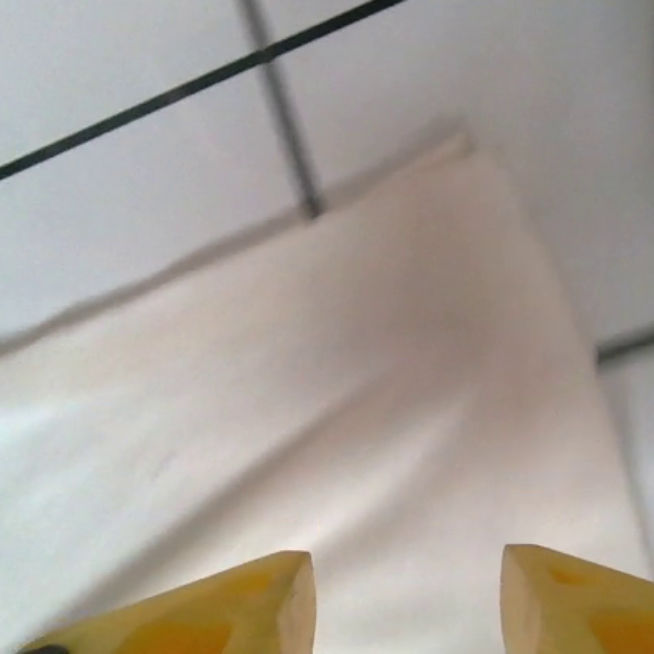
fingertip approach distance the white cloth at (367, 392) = 2.3 in
